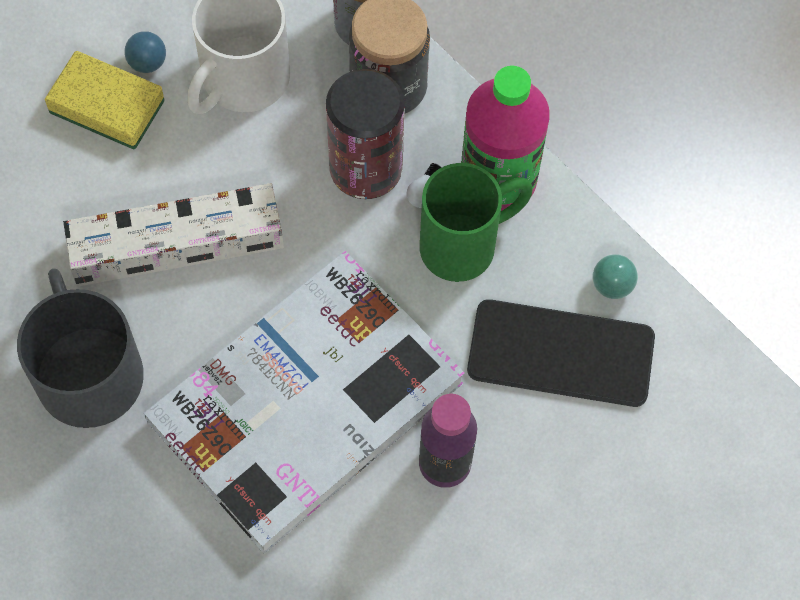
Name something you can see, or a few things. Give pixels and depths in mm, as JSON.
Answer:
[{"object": "mug", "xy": [464, 209], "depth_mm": 1480}, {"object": "ball", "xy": [615, 276], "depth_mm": 1433}]

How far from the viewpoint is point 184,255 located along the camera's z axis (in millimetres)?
1451

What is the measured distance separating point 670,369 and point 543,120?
24.2cm

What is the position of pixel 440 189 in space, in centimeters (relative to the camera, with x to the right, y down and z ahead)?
(3.5, -9.5, 143.5)

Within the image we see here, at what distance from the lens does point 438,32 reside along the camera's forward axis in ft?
8.59

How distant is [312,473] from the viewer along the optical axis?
137.3cm

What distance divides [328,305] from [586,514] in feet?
0.92

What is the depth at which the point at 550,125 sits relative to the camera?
2.55 meters

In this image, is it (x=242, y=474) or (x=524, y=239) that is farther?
(x=524, y=239)

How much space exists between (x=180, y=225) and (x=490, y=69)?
1227 millimetres

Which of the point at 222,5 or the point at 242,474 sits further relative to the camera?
the point at 222,5

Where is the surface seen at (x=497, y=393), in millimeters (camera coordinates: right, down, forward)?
(83, 80, 1430)

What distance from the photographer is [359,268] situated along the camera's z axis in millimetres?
1446

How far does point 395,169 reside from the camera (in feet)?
4.83

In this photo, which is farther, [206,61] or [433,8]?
[433,8]

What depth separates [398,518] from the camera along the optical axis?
1386mm

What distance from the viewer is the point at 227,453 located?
4.523ft

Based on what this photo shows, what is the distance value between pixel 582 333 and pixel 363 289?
0.19 meters
